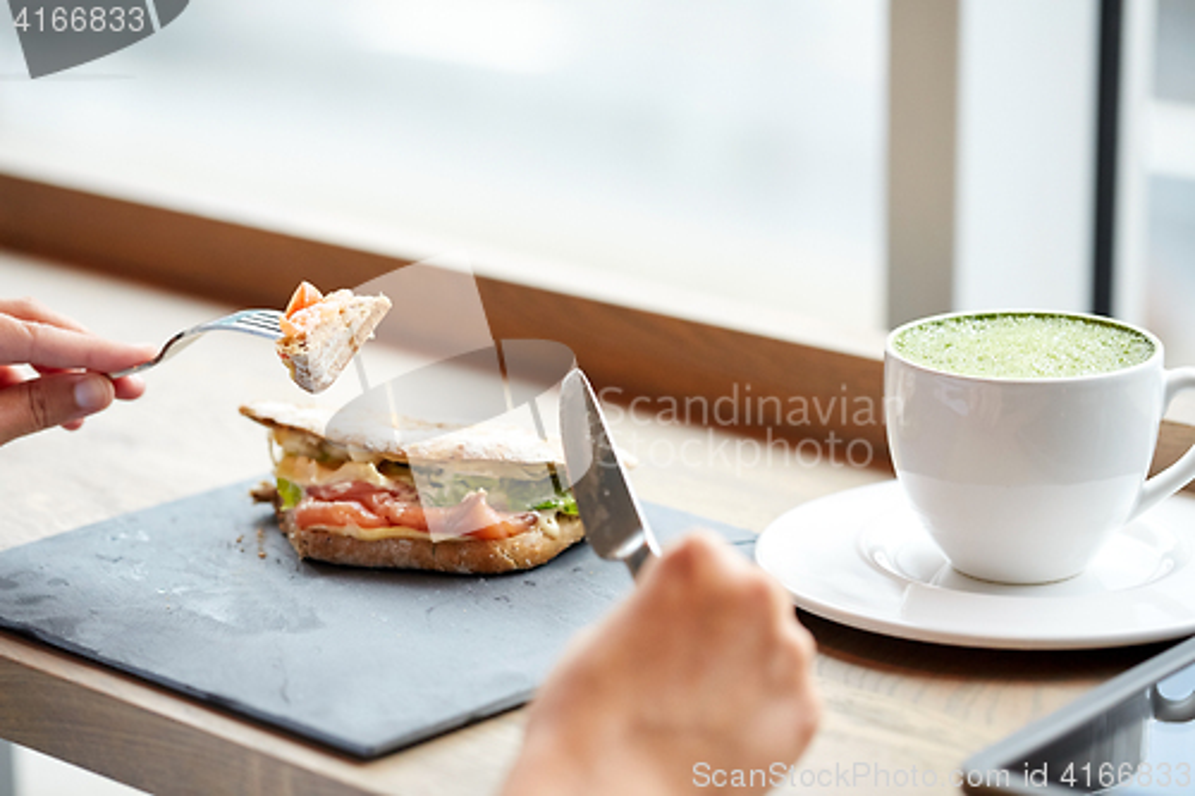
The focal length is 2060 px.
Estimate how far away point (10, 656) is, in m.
0.757
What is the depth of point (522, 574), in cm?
81.0
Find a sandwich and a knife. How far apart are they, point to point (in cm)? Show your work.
Sandwich: pixel (417, 493), depth ≈ 83.1 cm
Knife: pixel (601, 479), depth ≈ 73.3 cm
Gap across the image ≈ 7.5 cm
Depth gap = 83.1 − 73.3 = 9.8 cm
Total distance = √(gap across the image² + depth gap²) = √(7.5² + 9.8²) = 12.3 cm
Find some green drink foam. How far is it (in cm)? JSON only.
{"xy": [1024, 345], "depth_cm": 74.4}
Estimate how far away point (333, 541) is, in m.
0.822
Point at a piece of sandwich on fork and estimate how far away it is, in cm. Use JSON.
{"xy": [326, 333], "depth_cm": 79.1}
